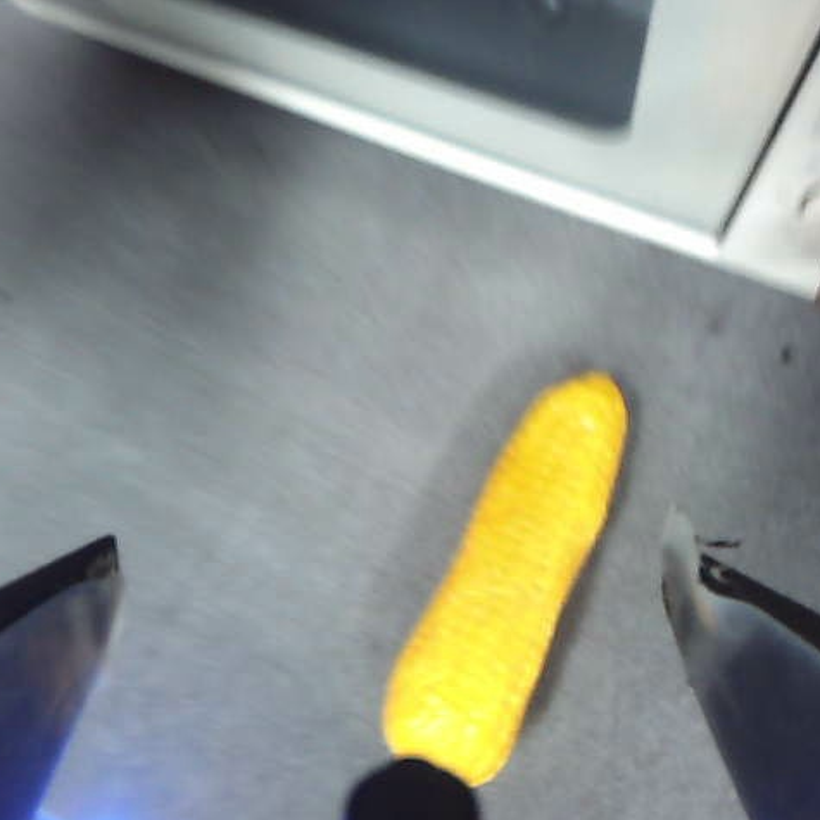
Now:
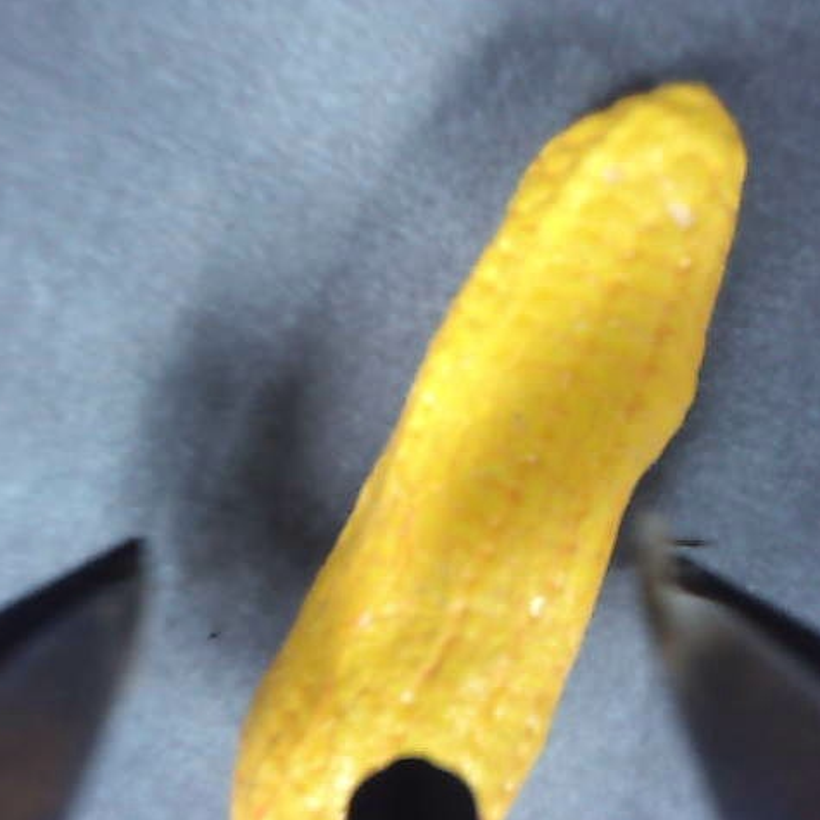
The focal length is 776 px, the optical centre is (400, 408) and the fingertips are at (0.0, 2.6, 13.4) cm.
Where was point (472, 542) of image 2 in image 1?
[499, 563]
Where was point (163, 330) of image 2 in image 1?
[354, 507]
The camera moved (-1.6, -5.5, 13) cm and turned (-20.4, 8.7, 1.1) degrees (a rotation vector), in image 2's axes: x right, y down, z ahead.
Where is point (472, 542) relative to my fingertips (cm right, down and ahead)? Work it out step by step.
Match in image 1: (499, 563)
Lens distortion: small
With the camera's turn undone = (499, 563) rotated by (20.4, -8.7, -1.1) degrees = (379, 282)
Shift in y = 282 - 542 = -260 px
Pixels from centre = 282 - 408 = -126 px
Depth = (focal length · move down - pixels from centre · move ahead) / shift = (776 · (-5.5) - (-126) · 13) / (-260) = (-4268 - (-1638)) / (-260) = -2630 / (-260) = 10.1 cm
Right of the camera = (x - centre x) · depth / focal length = (472 - 400) · 10.1 / 776 = 0.9 cm
Down from the camera = (y - centre y) · depth / focal length = (542 - 408) · 10.1 / 776 = 1.7 cm
Offset = (right, down, depth) - fingertips = (0.9, 1.7, 10.1) - (0.0, 2.6, 13.4) = (0.9, -0.9, -3.3) cm
Between the fingers? no
